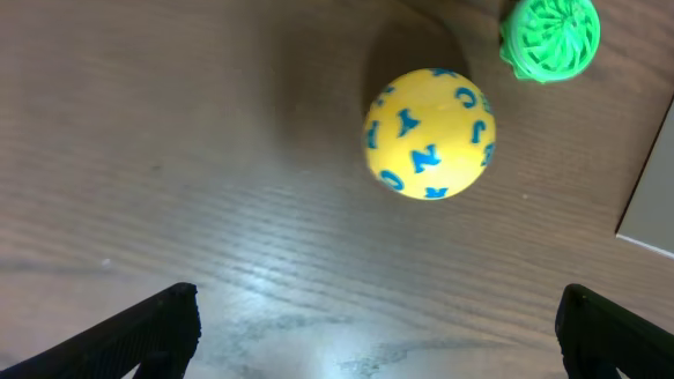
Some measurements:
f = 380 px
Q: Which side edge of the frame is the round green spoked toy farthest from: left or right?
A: Left
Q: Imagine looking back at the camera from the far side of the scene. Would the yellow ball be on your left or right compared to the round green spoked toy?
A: Right
